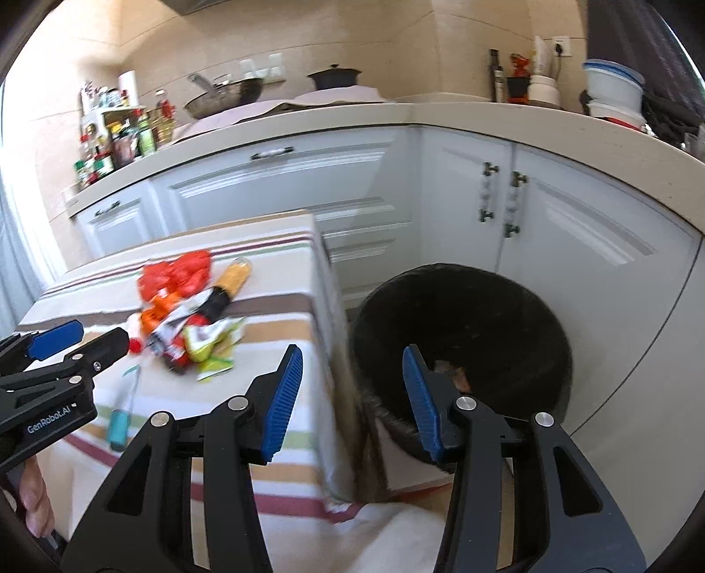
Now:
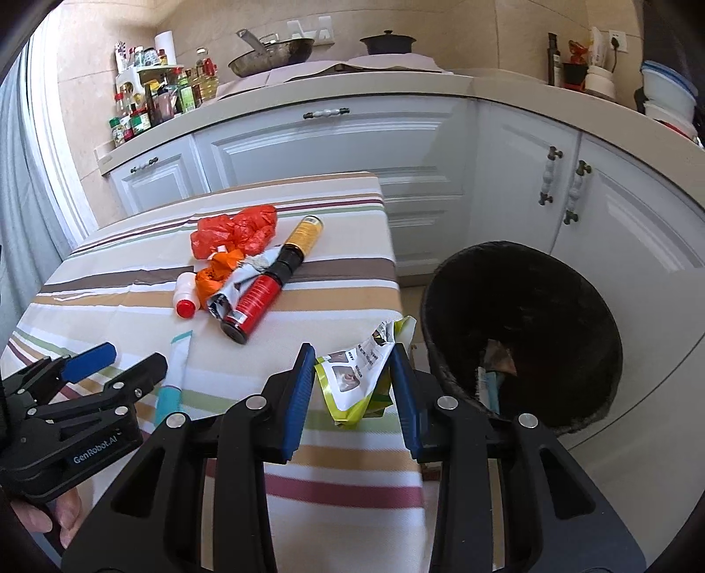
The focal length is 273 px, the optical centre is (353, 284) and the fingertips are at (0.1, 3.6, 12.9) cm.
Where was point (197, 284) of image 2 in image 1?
[142, 324]
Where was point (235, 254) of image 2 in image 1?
[174, 297]
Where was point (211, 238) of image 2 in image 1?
[153, 282]
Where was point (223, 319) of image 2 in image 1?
[163, 354]
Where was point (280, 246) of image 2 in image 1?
[211, 288]
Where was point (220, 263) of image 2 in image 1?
[159, 305]
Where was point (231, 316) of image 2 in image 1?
[168, 352]
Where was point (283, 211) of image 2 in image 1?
[218, 255]
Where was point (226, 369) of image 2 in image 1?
[168, 396]
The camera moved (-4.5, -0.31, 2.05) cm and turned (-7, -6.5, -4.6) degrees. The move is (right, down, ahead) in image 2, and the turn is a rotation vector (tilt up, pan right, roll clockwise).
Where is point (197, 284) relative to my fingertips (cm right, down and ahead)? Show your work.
In image 1: (142, 324)
Lens distortion: too large to triangulate
Estimated depth ~ 19.1 cm
Right of the camera ~ -12.4 cm
Down from the camera ~ 0.0 cm
Offset = (right, down, depth) - fingertips = (-12.4, 0.0, 19.1) - (0.1, 3.6, 12.9) = (-12.5, -3.6, 6.2) cm
If I closed now, would that point be between the fingertips? no
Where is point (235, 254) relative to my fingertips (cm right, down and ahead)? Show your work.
In image 1: (174, 297)
Lens distortion: too large to triangulate
Estimated depth ~ 21.2 cm
Right of the camera ~ -9.9 cm
Down from the camera ~ -2.5 cm
Offset = (right, down, depth) - fingertips = (-9.9, -2.5, 21.2) - (0.1, 3.6, 12.9) = (-10.0, -6.1, 8.3) cm
If I closed now, would that point be between the fingertips? no
